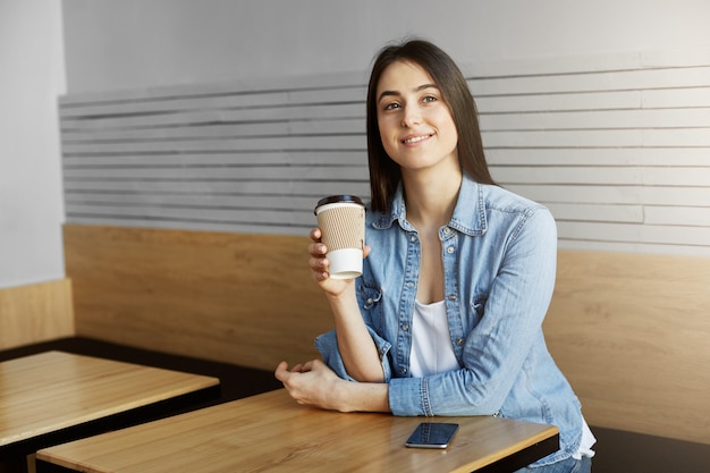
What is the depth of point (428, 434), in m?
1.632
